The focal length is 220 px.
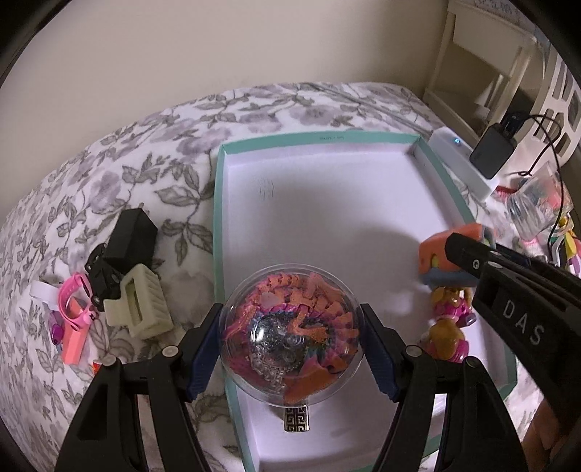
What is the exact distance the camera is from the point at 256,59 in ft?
0.93

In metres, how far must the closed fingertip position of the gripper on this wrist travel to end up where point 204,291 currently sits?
0.07

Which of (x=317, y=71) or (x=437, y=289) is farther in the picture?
(x=317, y=71)

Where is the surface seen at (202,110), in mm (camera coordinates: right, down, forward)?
(-136, -217, 281)

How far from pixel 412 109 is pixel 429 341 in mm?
374

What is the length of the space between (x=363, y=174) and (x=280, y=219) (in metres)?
0.10

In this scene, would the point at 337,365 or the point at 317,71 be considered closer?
the point at 337,365

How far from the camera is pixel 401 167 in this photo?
0.22 meters

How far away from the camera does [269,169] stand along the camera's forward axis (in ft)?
0.70

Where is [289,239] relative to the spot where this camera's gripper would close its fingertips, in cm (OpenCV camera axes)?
(0.0, -4.3, 5.0)

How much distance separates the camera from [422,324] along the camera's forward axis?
147mm

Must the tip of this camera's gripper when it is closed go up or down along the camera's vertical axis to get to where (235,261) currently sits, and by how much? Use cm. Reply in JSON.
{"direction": "up", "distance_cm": 2.5}

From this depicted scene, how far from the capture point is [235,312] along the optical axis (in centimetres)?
9.9

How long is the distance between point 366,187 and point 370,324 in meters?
0.15

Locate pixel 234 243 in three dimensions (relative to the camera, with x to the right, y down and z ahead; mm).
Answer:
(-45, -5, 179)

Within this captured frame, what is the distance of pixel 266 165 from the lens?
0.22 m

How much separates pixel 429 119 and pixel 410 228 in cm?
26.6

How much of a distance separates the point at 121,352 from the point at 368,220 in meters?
0.25

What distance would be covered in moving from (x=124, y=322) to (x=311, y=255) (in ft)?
0.52

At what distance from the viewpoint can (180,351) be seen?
7.1 cm

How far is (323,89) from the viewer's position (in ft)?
1.00

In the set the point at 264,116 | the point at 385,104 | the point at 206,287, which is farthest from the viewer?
the point at 385,104

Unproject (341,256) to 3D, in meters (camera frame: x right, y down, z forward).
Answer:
(0.041, 0.006, 0.173)

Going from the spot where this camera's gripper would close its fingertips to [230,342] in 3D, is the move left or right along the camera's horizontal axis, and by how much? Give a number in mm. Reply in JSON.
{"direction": "left", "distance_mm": 26}

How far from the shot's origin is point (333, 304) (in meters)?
0.10

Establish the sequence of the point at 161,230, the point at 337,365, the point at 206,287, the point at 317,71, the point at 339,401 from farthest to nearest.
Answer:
the point at 317,71 > the point at 161,230 > the point at 206,287 > the point at 339,401 > the point at 337,365
